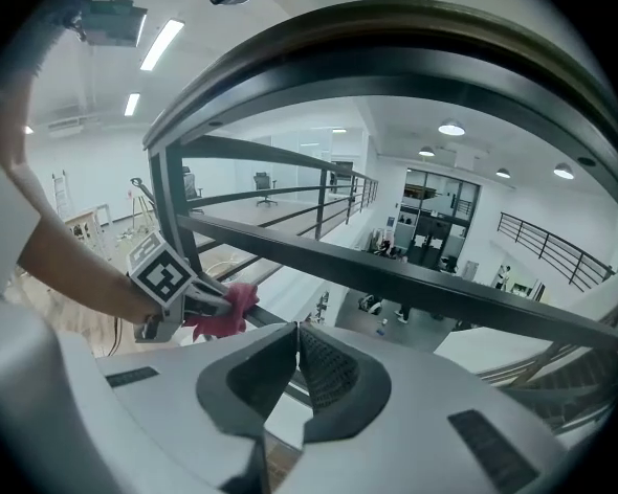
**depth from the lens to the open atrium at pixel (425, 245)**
It's roughly 22.2 feet from the lens.

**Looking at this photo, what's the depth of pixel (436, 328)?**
About 12.4 feet from the camera.

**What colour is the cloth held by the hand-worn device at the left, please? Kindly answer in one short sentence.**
The cloth is pinkish red.

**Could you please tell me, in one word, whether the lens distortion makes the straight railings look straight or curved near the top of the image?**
Curved

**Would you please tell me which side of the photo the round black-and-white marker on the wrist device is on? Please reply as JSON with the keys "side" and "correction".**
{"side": "left", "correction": "The black-and-white marker is square, not round."}

